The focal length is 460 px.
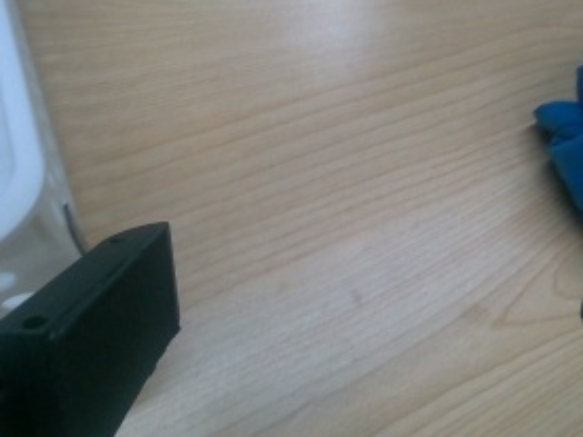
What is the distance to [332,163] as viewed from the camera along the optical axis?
0.660ft

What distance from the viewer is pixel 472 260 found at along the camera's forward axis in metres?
0.180

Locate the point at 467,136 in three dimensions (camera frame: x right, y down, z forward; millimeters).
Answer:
(85, -40, 214)

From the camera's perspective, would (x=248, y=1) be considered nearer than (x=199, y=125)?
No

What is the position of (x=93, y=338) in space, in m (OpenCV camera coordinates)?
(-0.029, 0.018, 0.070)

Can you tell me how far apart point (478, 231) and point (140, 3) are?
209 millimetres

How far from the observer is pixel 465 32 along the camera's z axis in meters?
0.253

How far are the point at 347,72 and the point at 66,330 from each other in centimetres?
19.8

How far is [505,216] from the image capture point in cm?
19.2

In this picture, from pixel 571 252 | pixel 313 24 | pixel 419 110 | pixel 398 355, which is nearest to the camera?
pixel 398 355

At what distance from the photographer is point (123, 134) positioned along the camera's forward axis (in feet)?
0.664

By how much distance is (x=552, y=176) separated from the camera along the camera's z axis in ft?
0.672

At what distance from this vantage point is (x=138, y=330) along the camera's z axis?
0.082 meters

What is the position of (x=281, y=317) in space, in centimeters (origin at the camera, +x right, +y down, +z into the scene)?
(-0.3, 3.5, 16.5)

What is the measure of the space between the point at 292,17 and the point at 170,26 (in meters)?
0.065

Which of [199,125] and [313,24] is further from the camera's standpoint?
[313,24]

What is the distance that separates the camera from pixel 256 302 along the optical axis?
0.167 meters

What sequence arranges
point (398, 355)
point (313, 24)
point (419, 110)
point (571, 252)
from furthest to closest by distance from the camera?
1. point (313, 24)
2. point (419, 110)
3. point (571, 252)
4. point (398, 355)

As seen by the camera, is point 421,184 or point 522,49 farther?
point 522,49

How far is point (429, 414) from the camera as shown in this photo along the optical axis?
0.496 ft

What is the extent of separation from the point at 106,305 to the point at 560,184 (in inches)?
8.01

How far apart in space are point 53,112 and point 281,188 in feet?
0.346

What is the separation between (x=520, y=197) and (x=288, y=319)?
0.119 m
